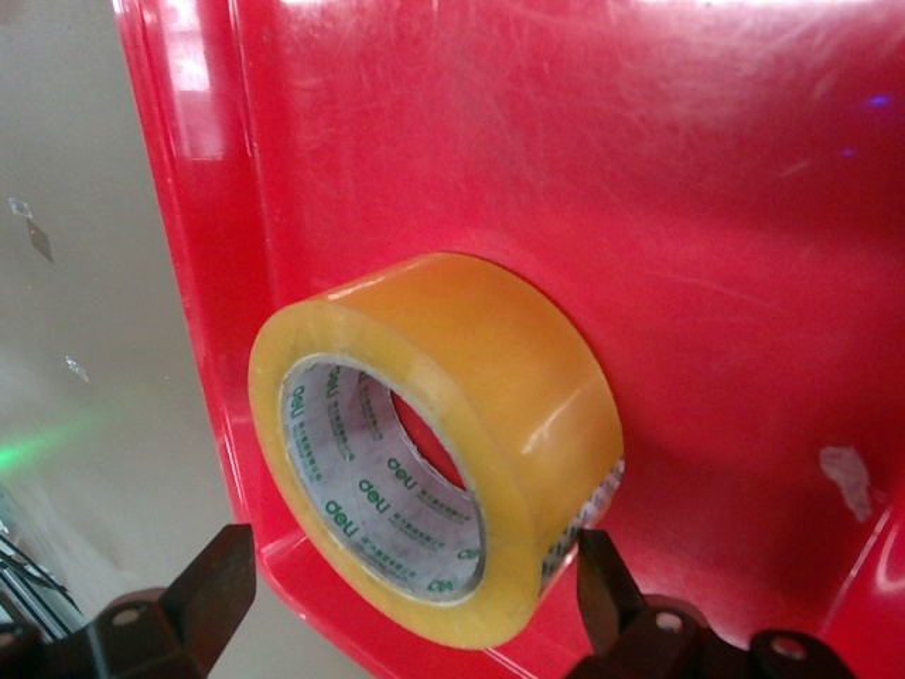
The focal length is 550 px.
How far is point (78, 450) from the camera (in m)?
0.535
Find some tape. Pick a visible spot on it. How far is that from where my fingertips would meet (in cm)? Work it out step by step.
Where the fingertips would meet: at (420, 541), depth ≈ 16.4 cm
Tape: at (447, 331), depth ≈ 13.0 cm
Forward = object depth − fingertip depth = 13.0 − 16.4 = -3.4 cm
Right of the fingertips ≈ 0.9 cm
Down from the fingertips ≈ -6.2 cm
Total distance = √(forward² + right² + down²) = √((-3.4)² + 0.9² + (-6.2)²) = 7.1 cm
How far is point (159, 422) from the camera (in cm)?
37.9
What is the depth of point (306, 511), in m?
0.187
